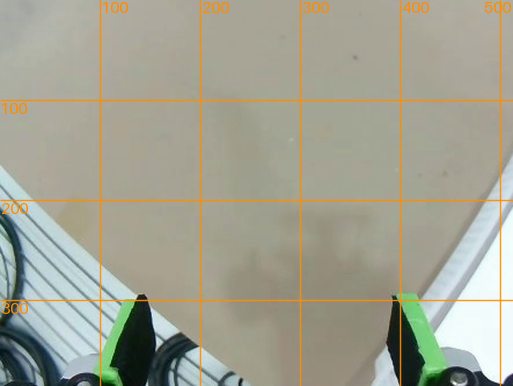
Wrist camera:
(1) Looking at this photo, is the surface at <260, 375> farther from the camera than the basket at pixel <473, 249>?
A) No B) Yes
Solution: B) Yes
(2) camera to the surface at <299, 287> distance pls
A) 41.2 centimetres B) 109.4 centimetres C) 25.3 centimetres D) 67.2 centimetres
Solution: A) 41.2 centimetres
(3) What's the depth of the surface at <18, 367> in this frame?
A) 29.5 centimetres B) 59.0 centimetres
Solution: B) 59.0 centimetres
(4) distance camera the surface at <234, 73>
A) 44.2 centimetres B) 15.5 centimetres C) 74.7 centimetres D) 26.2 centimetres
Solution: A) 44.2 centimetres
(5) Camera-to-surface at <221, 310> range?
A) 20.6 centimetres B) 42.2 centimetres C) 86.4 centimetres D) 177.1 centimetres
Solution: B) 42.2 centimetres
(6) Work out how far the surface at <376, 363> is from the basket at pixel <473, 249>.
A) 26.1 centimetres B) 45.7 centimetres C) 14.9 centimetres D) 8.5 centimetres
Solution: C) 14.9 centimetres
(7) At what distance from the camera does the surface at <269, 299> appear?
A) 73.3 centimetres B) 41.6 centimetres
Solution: B) 41.6 centimetres
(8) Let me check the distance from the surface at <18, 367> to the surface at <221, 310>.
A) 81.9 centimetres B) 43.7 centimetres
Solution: B) 43.7 centimetres
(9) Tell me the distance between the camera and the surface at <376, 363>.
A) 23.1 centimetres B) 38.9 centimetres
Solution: B) 38.9 centimetres
